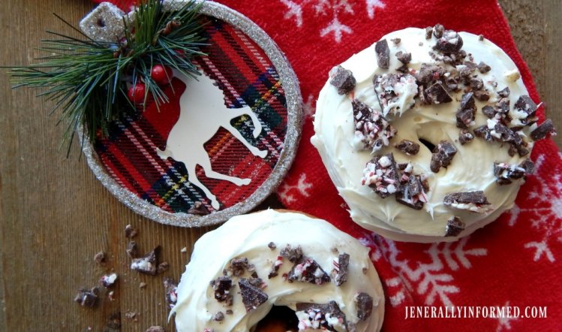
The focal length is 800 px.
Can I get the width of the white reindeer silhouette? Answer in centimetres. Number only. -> 4.4
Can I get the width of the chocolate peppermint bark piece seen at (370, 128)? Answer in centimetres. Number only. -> 1.4
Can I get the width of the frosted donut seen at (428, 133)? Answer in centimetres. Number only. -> 8.8
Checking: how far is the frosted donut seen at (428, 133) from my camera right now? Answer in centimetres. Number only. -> 30.1
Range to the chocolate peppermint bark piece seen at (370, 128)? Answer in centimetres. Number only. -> 29.2
